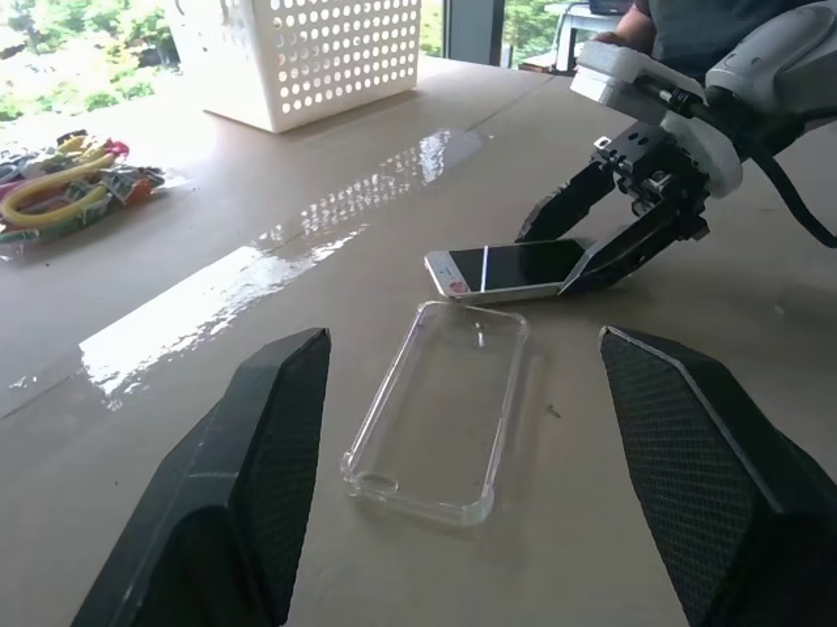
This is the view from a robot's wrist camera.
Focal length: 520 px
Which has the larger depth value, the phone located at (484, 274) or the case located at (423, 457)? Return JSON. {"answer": "phone"}
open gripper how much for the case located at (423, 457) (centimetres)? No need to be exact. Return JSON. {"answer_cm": 6}
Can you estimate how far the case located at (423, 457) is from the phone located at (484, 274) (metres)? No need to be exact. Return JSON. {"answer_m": 0.12}
